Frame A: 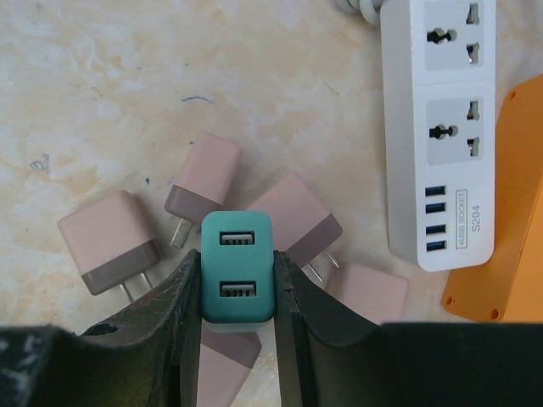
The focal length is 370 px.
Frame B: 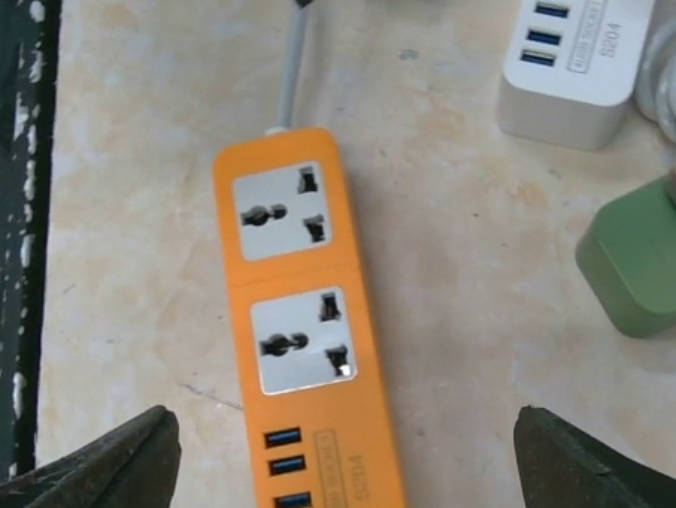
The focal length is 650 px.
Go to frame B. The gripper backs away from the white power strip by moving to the left.
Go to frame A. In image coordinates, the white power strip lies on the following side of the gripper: right.
